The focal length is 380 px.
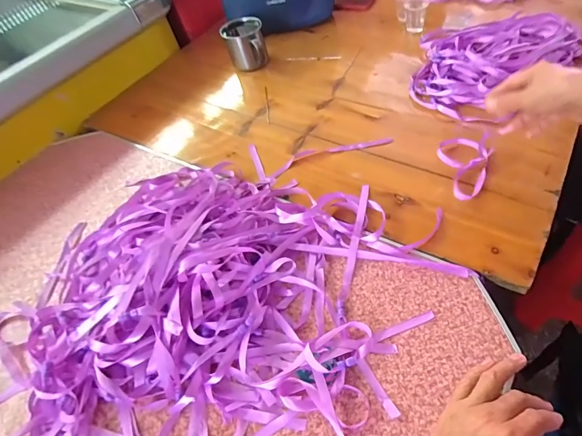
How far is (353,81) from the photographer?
709mm

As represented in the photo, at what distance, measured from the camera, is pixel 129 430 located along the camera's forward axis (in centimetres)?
41.3

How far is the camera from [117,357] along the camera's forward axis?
0.425 metres

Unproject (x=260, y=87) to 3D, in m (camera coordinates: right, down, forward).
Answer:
(-0.056, -0.256, 0.751)

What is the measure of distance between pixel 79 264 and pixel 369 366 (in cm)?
40.1

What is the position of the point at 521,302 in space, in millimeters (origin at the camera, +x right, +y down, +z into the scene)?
(670, 247, 1036)

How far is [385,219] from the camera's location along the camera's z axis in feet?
1.624

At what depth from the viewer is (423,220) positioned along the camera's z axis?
487 millimetres

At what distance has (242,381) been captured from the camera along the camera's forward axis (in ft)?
1.366

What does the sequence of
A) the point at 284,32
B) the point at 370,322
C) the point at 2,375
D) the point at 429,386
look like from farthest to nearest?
the point at 284,32 > the point at 2,375 > the point at 370,322 > the point at 429,386

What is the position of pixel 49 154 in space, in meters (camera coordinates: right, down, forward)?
(-0.415, -0.111, 0.709)

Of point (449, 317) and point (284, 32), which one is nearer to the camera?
point (449, 317)

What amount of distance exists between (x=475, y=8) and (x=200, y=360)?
0.879 m

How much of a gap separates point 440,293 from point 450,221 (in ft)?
0.349

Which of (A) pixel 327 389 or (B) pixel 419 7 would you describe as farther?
(B) pixel 419 7

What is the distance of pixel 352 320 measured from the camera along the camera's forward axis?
43.0 centimetres

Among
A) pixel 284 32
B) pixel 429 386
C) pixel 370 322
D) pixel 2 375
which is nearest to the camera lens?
pixel 429 386

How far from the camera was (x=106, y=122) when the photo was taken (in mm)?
771

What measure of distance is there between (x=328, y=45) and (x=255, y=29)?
16.1 centimetres

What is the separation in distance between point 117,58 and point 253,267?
0.616m

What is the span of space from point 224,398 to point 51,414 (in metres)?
0.181

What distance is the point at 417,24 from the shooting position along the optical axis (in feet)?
2.491
